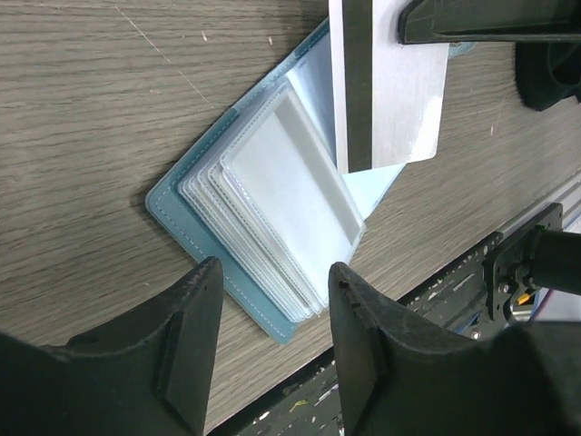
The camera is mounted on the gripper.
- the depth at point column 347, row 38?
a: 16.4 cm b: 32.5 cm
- a
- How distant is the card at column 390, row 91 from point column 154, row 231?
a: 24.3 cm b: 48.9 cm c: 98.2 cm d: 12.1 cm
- d
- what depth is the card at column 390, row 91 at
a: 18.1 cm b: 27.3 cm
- a
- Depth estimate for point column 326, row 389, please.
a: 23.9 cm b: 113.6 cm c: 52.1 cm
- a
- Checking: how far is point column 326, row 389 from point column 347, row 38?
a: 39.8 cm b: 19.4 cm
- b
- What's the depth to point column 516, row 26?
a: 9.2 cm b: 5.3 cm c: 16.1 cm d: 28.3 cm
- c
